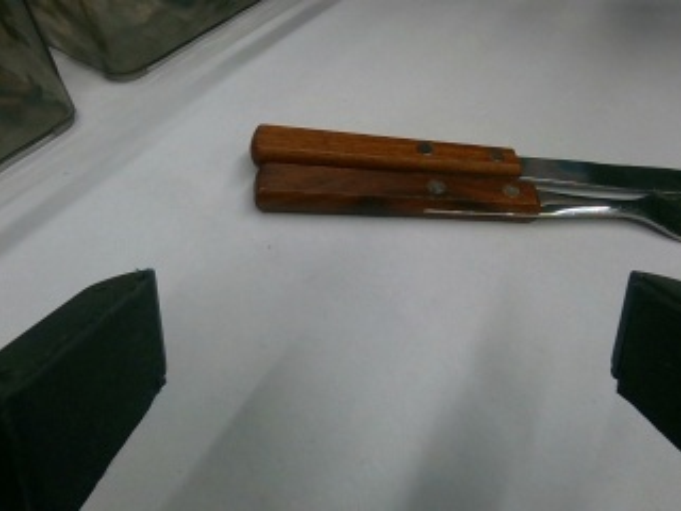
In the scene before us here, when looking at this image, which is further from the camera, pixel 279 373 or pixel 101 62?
pixel 101 62

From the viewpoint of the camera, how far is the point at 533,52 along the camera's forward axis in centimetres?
24.0

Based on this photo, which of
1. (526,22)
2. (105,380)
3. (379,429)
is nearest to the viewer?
(105,380)

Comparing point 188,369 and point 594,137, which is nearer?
point 188,369

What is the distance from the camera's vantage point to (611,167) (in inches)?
7.06

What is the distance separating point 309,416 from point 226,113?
0.13 metres

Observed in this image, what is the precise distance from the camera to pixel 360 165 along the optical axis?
0.16 meters

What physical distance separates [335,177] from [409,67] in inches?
3.78

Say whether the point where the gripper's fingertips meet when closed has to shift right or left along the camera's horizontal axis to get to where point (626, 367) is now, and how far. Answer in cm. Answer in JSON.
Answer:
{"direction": "right", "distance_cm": 3.7}

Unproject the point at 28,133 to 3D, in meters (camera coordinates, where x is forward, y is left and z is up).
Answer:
(0.166, 0.112, 0.044)

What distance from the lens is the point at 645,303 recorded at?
0.238ft

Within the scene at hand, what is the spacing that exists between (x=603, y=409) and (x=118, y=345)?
0.12 meters

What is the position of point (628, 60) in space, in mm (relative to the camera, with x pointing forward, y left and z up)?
(242, -154, 104)

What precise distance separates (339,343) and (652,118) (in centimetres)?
18.8

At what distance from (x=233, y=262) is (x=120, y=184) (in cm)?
5.4

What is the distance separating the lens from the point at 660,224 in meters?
0.17

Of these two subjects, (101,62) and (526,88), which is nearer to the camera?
(101,62)

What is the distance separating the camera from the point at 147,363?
81 mm

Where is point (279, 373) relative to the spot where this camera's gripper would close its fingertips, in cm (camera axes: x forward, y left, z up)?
(1.3, 2.8, -2.5)

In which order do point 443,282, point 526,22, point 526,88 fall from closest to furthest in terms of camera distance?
point 443,282 < point 526,88 < point 526,22

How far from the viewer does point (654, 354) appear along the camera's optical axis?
7.1 centimetres

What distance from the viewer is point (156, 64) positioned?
20.5 cm

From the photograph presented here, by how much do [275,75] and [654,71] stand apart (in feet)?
0.65

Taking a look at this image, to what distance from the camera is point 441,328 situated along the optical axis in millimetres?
138

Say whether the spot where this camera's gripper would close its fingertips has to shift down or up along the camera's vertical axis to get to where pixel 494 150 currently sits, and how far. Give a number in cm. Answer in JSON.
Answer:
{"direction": "up", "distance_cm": 4.7}

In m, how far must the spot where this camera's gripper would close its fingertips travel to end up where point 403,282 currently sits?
0.04

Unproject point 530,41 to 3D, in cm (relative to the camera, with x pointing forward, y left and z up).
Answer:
(24.7, -10.3, 11.6)
